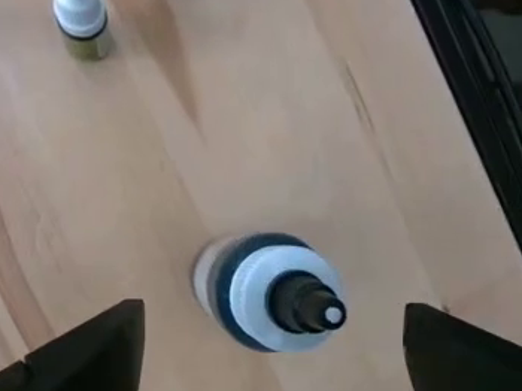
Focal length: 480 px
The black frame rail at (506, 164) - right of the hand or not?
yes
